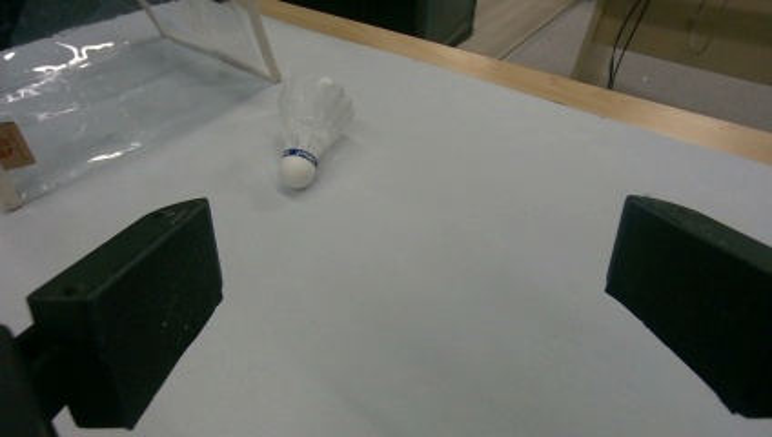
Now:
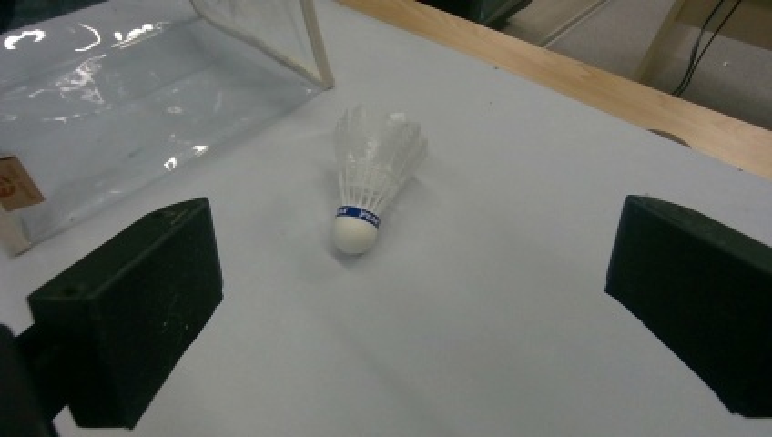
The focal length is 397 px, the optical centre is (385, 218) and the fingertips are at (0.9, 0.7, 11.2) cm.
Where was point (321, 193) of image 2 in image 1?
[271, 153]
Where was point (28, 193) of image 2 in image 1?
[22, 155]
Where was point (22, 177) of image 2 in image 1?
[19, 140]
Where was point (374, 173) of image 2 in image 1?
[309, 123]
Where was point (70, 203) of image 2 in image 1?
[55, 172]
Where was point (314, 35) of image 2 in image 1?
[262, 41]
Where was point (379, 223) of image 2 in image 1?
[317, 163]
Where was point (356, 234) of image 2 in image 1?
[298, 169]
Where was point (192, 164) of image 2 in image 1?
[160, 141]
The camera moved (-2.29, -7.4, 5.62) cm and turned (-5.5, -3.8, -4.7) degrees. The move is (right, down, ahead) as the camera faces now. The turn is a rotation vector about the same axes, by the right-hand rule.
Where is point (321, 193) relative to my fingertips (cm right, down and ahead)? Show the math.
In image 1: (271, 153)
Lens distortion: small
With the camera's turn undone = (271, 153) rotated by (5.5, 3.8, 4.7) degrees = (304, 106)
Disparity in y = 106 - 193 = -87 px
Pixels from centre = 106 - 218 = -112 px
Depth = (focal length * move down - pixels from centre * move ahead) / disparity = (397 * (-7.4) - (-112) * 5.62) / (-87) = (-2937.8 - (-629.44)) / (-87) = -2308.36 / (-87) = 26.5 cm
Right of the camera = (x - centre x) * depth / focal length = (321 - 385) * 26.5 / 397 = -4.3 cm
Down from the camera = (y - centre y) * depth / focal length = (193 - 218) * 26.5 / 397 = -1.7 cm
From the fingertips = (right, down, depth) - fingertips = (-4.3, -1.7, 26.5) - (0.9, 0.7, 11.2) = (-5.2, -2.4, 15.3) cm
Between the fingers? no
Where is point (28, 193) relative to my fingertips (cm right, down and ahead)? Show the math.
In image 1: (22, 155)
Lens distortion: small
With the camera's turn undone = (22, 155) rotated by (5.5, 3.8, 4.7) degrees = (68, 92)
Disparity in y = 92 - 193 = -101 px
Pixels from centre = 92 - 218 = -126 px
Depth = (focal length * move down - pixels from centre * move ahead) / disparity = (397 * (-7.4) - (-126) * 5.62) / (-101) = (-2937.8 - (-708.12)) / (-101) = -2229.68 / (-101) = 22.1 cm
Right of the camera: about -20.1 cm
Down from the camera: about -1.4 cm
From the fingertips = (right, down, depth) - fingertips = (-20.1, -1.4, 22.1) - (0.9, 0.7, 11.2) = (-21.0, -2.1, 10.9) cm
Between the fingers? no
